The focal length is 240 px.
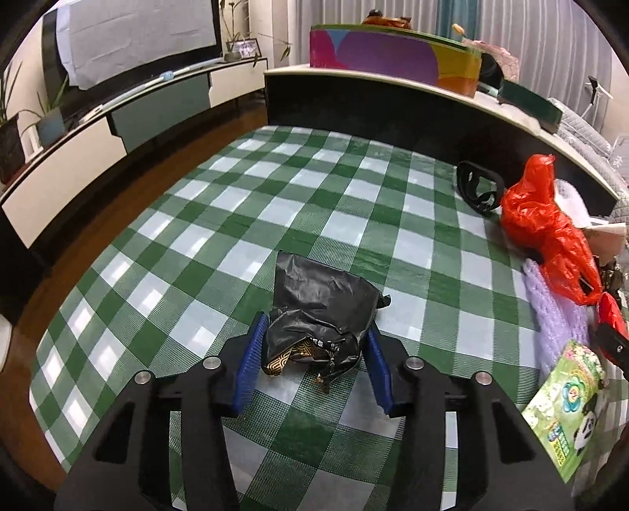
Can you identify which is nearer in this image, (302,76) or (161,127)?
(302,76)

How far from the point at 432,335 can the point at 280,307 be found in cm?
9.7

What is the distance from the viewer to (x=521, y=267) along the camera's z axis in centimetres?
16.7

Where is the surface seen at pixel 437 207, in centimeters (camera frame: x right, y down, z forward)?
(12.3, -5.0, 21.9)

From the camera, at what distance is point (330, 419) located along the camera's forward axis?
0.105m

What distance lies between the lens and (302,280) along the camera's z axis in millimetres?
123

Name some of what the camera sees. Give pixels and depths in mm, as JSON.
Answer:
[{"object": "checked tablecloth", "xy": [275, 197], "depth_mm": 224}, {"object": "black bag", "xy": [322, 303], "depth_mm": 113}]

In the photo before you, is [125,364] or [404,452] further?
[125,364]

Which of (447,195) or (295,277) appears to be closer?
(295,277)

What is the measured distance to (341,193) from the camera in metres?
0.228

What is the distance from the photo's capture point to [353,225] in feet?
0.652

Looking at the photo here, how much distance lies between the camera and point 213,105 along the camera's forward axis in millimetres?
1099

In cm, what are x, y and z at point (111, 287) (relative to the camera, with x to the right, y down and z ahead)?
(-17.7, 2.7, 15.3)

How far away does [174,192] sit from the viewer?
239 mm

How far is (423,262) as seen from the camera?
17.2cm

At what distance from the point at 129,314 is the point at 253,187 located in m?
0.168

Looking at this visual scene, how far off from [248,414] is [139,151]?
1.288 metres

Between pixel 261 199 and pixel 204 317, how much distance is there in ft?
0.406
